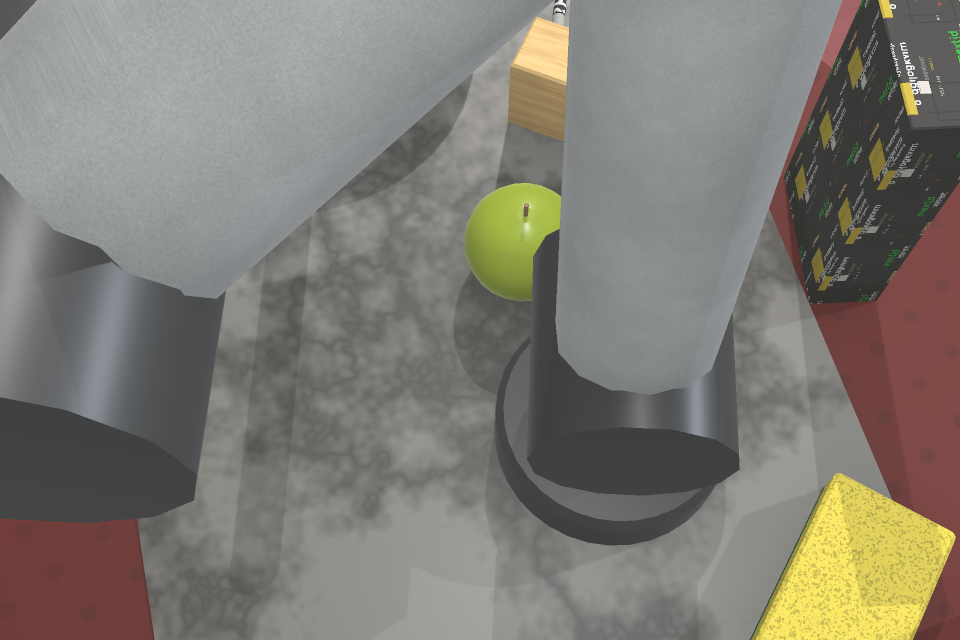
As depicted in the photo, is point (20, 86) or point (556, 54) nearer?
point (20, 86)

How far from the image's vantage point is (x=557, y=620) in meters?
0.599

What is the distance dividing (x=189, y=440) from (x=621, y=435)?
26.7 cm

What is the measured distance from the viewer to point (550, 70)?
672 millimetres

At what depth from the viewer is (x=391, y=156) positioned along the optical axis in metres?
0.714

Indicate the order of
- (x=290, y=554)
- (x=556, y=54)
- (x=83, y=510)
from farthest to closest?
(x=556, y=54) > (x=290, y=554) > (x=83, y=510)

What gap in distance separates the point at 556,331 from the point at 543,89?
20.8cm

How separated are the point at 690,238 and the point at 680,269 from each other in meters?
0.021

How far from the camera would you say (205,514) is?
2.035 ft

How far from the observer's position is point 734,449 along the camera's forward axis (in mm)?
505

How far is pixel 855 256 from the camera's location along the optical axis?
0.626m

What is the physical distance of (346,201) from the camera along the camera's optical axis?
0.700 metres

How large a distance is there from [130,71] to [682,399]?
316 mm

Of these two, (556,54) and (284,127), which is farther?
(556,54)

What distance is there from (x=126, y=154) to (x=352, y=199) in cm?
47.2

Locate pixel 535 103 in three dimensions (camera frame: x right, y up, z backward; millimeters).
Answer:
(32, 125, -696)

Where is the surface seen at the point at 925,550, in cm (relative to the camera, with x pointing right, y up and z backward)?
(21.9, -11.3, -59.0)

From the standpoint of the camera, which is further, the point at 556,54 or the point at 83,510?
the point at 556,54

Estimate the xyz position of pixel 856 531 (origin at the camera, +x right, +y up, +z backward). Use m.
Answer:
(0.186, -0.105, -0.594)

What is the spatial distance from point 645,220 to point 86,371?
0.623 feet

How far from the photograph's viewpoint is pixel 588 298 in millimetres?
436

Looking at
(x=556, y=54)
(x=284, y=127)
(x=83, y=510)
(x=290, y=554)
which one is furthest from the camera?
(x=556, y=54)

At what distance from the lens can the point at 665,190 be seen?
35.0 centimetres
